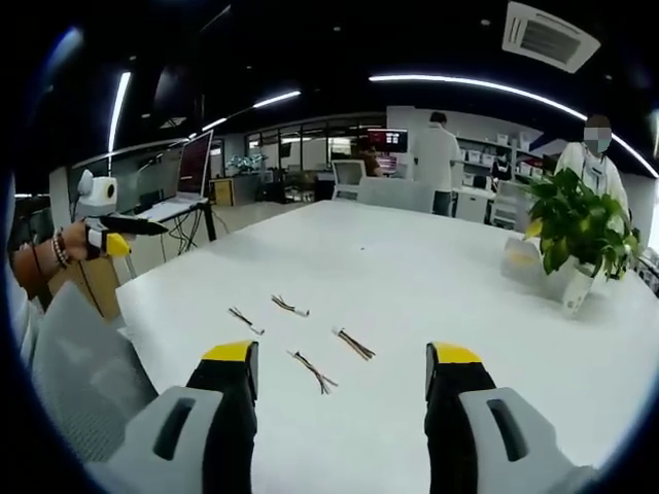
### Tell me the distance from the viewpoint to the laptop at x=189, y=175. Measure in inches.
The depth is 26.7 in.

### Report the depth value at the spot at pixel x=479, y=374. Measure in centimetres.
Its depth is about 6.7 cm.

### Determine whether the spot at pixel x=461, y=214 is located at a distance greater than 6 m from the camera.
No

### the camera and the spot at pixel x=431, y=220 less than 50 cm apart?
No

